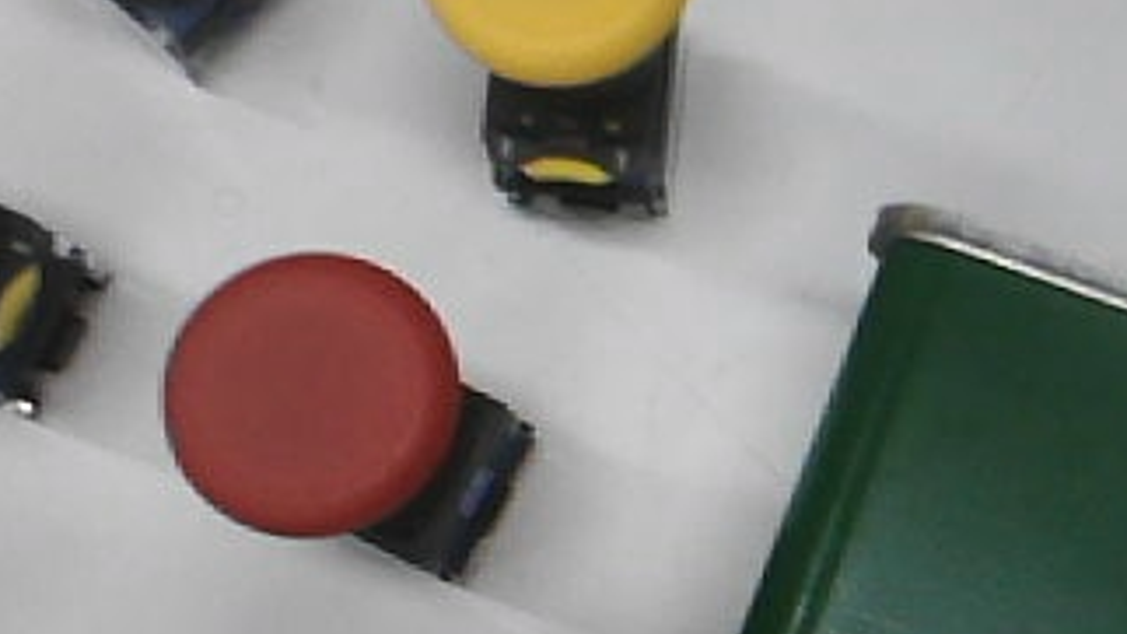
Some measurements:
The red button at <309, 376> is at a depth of 225 mm.
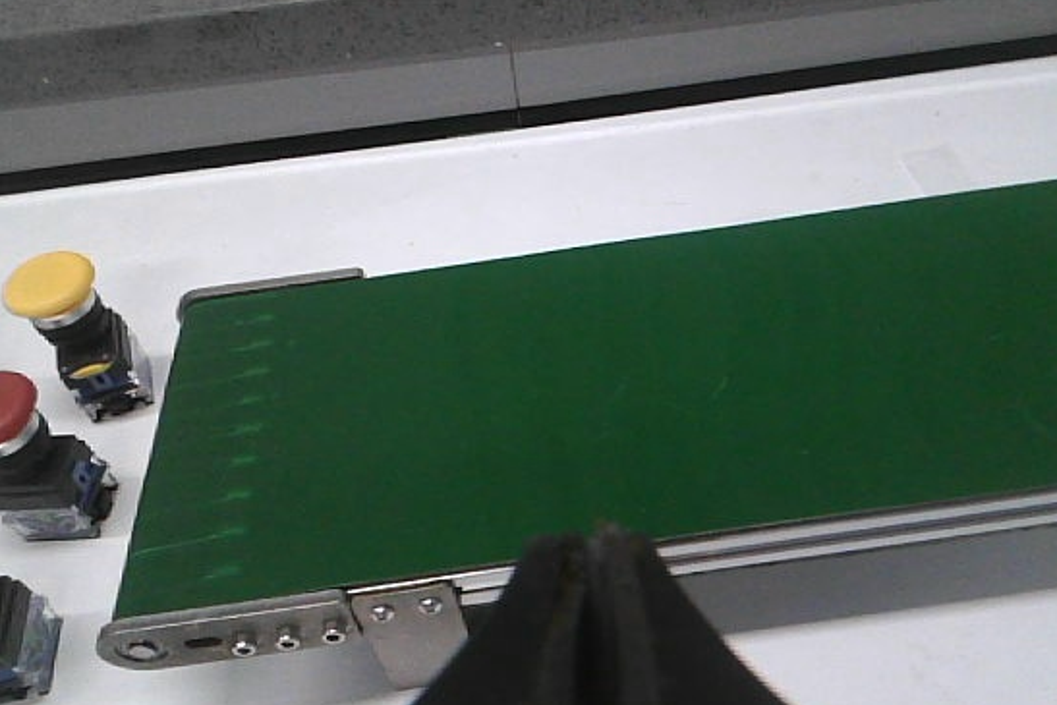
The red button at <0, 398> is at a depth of 363 mm.
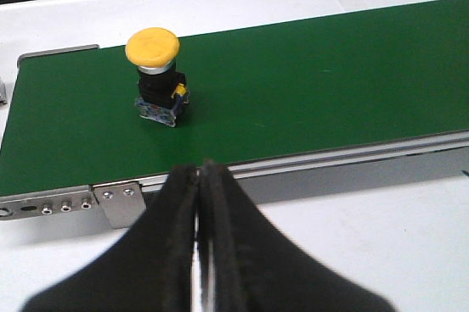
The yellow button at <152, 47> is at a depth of 286 mm.
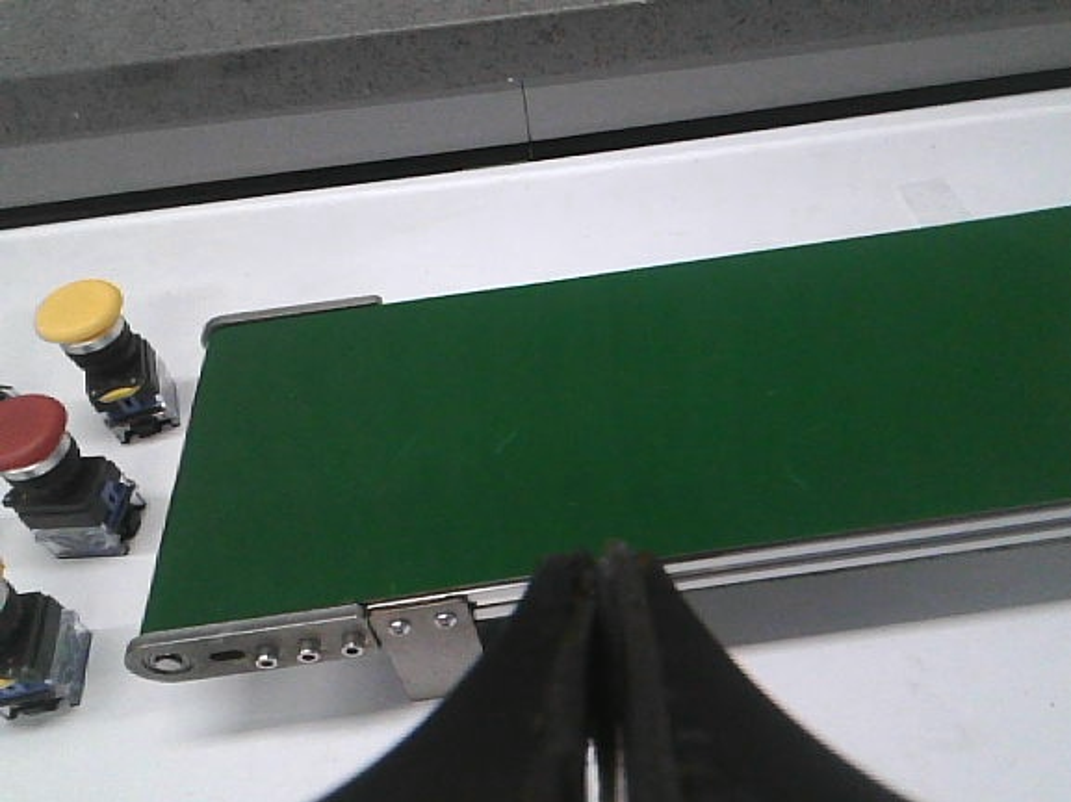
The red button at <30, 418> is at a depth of 364 mm.
